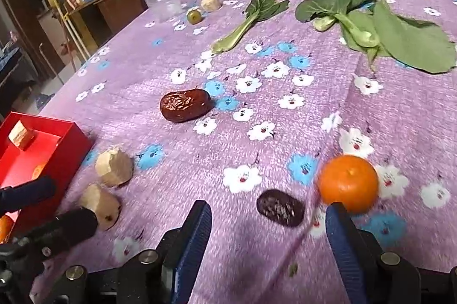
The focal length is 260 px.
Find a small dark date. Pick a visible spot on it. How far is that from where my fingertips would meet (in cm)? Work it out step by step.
Where the fingertips would meet: at (268, 211), depth ~ 12.9 cm
Small dark date: at (279, 207), depth ~ 13.9 cm
Forward = object depth - fingertip depth = 13.9 - 12.9 = 1.0 cm
Right of the fingertips ~ 0.6 cm
Down from the fingertips ~ 0.0 cm
Total distance = sqrt(forward**2 + right**2 + down**2) = sqrt(1.0**2 + 0.6**2 + 0.0**2) = 1.2 cm
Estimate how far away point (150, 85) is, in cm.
27.4
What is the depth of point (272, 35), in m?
0.29
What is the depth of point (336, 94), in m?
0.20
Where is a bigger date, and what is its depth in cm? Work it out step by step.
Position in the image: (184, 105)
Edge pixels: (184, 90), (189, 121)
Size in pixels = sqrt((189 - 184)**2 + (121 - 90)**2) = 31 px
True size ~ 2.7 cm
Depth = focal length * true size / size in pixels = 260 * 2.7 / 31 = 22.6 cm
